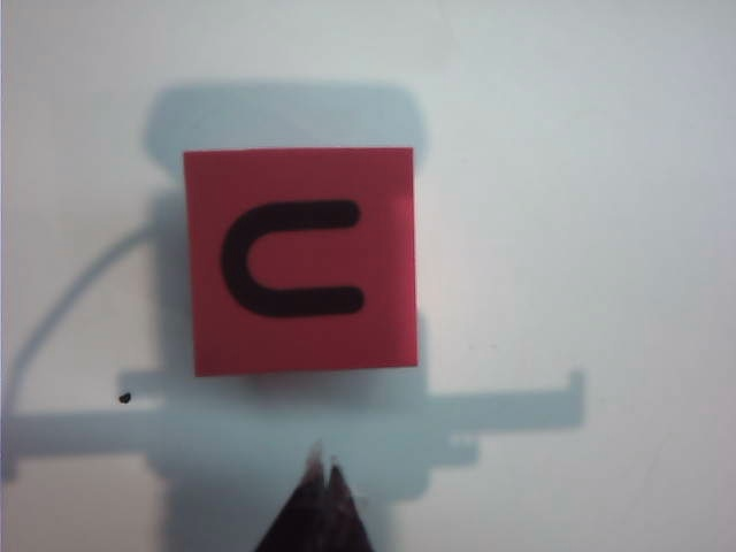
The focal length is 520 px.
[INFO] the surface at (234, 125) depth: 164 millimeters
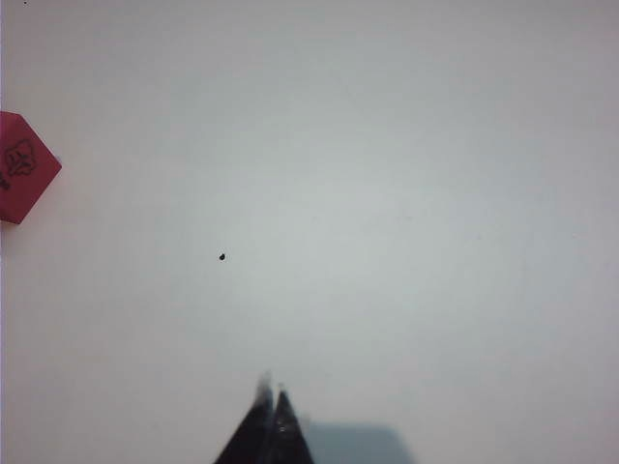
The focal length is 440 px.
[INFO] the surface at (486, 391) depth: 218 millimeters
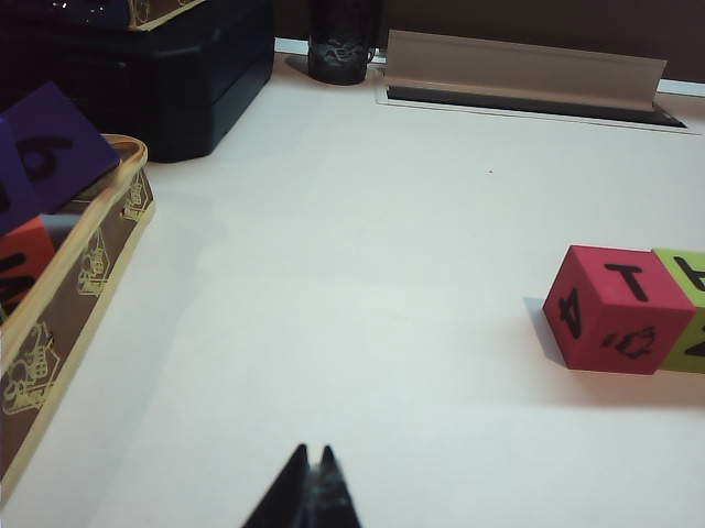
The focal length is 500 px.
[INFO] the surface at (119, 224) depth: 312 millimeters
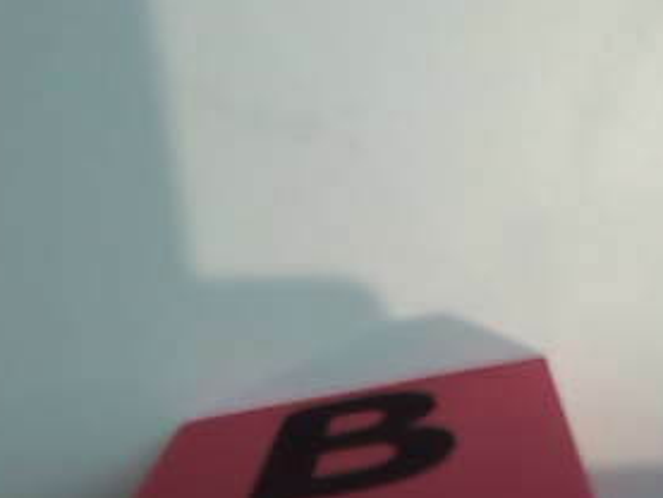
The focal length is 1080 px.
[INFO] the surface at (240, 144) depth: 146 millimeters
